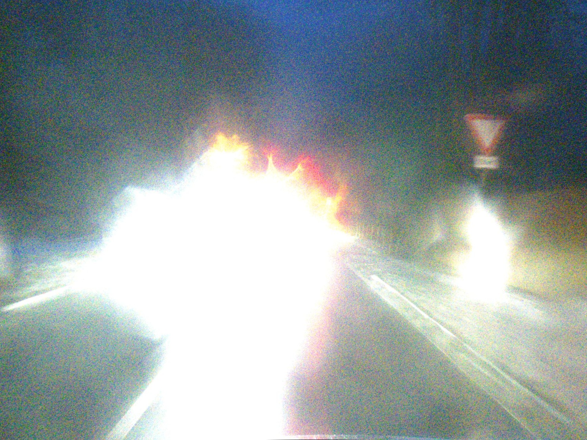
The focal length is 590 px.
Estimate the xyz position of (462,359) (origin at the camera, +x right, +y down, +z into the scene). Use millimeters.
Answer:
(1808, 1430, 6291)

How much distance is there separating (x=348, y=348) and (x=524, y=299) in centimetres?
416

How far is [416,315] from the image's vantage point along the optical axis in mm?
9049

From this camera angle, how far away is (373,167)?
46.0 metres

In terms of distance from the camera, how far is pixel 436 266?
1646 centimetres

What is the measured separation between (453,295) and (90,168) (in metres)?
42.0

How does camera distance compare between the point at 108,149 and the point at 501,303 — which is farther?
the point at 108,149

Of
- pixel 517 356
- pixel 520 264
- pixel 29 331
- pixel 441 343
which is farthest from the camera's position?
pixel 520 264

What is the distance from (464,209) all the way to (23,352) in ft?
42.6

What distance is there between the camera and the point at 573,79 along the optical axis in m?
20.2

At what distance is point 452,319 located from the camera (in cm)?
833

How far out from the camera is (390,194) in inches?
1754

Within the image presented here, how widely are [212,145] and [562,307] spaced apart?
4065 centimetres

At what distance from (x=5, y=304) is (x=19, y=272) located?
357 cm

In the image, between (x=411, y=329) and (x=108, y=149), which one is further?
(x=108, y=149)

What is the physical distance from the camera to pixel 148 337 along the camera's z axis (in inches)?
297

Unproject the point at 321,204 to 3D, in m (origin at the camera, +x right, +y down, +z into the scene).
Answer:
(2.68, -1.38, 55.48)

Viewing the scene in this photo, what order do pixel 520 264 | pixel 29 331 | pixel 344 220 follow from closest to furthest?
pixel 29 331, pixel 520 264, pixel 344 220

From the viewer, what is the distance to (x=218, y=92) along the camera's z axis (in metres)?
36.1

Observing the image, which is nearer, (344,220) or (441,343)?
(441,343)

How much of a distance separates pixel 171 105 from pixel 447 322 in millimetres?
31995

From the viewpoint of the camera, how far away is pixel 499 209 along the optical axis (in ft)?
45.4

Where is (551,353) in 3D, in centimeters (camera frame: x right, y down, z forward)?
(277, 136, 627)
